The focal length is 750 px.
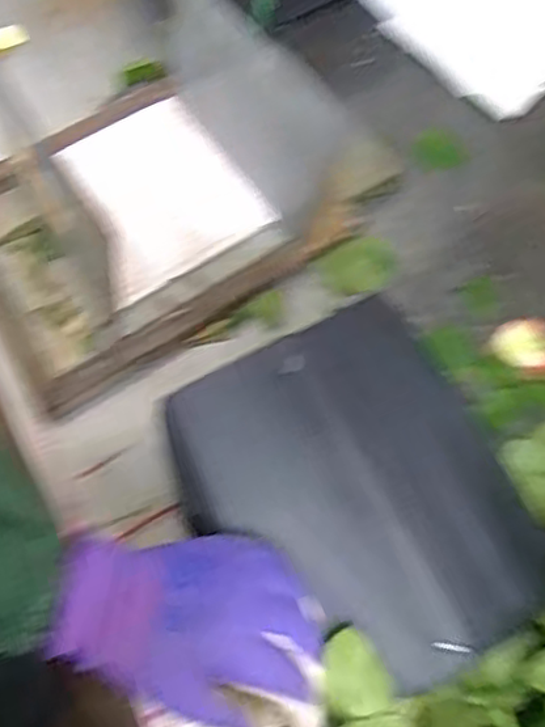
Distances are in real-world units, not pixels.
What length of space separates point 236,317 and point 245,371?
0.11m

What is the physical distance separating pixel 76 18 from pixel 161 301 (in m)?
0.35

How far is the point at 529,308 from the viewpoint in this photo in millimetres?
634

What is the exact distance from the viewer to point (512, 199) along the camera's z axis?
2.178ft

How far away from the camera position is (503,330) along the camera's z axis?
0.60 meters

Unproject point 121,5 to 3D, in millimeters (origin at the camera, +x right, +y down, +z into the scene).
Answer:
(-151, -360, 692)

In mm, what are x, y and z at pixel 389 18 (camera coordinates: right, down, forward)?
(115, -342, 724)

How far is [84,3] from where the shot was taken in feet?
2.29

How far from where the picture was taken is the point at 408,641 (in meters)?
0.46

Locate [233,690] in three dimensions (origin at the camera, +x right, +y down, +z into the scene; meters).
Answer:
(-0.023, 0.155, 0.393)

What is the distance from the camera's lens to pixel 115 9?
694 millimetres

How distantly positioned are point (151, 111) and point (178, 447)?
12.26 inches

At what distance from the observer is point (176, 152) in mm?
608

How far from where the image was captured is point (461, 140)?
0.68 meters

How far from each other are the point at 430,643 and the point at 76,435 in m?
0.26

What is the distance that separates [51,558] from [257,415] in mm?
155

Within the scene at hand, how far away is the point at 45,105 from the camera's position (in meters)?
0.71
